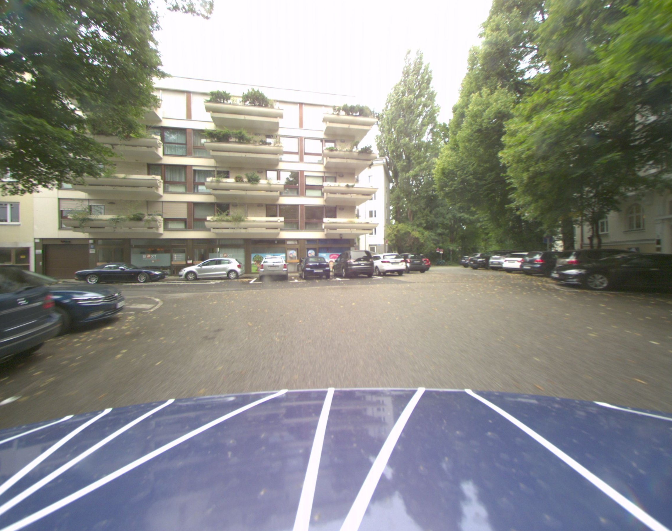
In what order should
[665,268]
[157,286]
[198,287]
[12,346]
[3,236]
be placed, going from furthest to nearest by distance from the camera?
[3,236]
[157,286]
[198,287]
[665,268]
[12,346]

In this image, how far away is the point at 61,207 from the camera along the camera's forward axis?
1788 centimetres

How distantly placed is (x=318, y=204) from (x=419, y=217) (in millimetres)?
25151

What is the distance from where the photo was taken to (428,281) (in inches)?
563

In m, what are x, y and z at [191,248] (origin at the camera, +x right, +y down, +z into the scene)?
(-10.81, -1.32, 19.77)

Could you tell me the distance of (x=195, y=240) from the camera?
19.8 meters

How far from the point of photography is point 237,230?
64.7 ft

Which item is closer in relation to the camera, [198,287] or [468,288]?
[468,288]

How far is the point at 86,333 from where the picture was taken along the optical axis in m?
6.00

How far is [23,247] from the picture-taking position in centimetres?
1751

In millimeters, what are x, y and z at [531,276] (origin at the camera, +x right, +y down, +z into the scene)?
(11704, 602, 16176)

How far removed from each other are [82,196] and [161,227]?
575 centimetres

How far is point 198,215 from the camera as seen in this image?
65.7ft

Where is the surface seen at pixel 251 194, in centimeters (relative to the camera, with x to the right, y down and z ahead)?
(-614, -515, 1906)

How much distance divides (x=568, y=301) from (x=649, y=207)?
20.9 metres

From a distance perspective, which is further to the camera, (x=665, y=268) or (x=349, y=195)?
(x=349, y=195)

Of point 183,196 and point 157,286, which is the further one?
point 183,196

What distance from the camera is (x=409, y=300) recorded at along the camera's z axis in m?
8.75

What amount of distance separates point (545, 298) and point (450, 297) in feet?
9.63

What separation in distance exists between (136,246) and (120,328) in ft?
52.6

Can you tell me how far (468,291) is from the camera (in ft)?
34.4

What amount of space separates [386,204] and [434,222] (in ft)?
32.5

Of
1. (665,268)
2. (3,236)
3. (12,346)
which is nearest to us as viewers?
(12,346)
